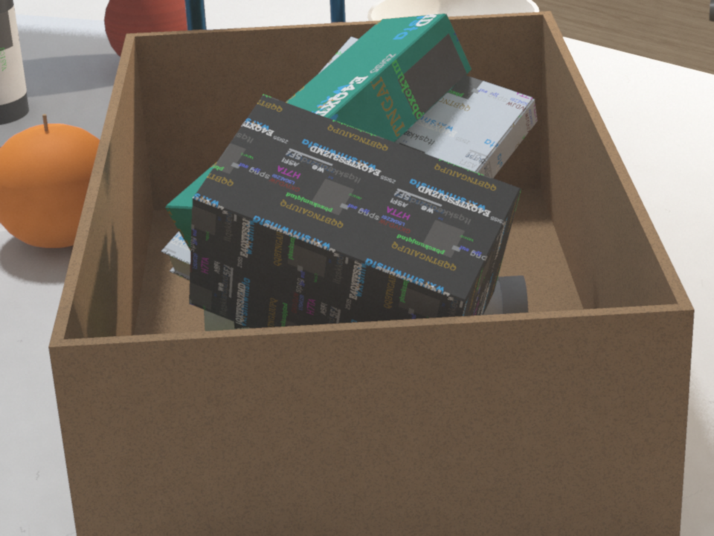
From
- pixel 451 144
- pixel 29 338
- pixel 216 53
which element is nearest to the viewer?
pixel 451 144

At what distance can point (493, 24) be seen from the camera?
97.9 centimetres

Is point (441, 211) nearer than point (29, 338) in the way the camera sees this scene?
Yes

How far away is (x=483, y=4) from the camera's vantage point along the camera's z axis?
4.183 ft

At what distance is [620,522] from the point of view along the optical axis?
2.271 feet

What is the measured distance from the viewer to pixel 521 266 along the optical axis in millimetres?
937

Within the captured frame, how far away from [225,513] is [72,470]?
6.7cm

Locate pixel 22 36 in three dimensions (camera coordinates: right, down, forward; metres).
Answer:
(-0.273, -0.189, 1.309)

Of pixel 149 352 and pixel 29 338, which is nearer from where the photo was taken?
pixel 149 352

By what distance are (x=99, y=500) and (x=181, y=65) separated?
1.244 ft

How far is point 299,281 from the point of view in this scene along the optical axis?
681 mm

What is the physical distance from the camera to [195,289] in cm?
71.4

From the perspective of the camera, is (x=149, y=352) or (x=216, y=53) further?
(x=216, y=53)

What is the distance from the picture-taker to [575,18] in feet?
10.674

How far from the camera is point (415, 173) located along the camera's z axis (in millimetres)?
691

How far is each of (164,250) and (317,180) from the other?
161 mm

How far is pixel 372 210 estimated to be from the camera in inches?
26.56

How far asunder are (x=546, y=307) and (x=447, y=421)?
0.790 feet

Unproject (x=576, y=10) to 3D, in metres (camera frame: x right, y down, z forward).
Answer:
(0.451, -0.529, 3.295)

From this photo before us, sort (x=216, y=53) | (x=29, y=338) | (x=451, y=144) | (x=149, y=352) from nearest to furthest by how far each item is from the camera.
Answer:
(x=149, y=352) < (x=451, y=144) < (x=29, y=338) < (x=216, y=53)

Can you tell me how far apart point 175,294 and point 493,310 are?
19.9 cm

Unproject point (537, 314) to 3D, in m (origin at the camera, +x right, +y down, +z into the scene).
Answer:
(0.073, 0.019, 0.647)

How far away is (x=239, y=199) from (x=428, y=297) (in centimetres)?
8.9
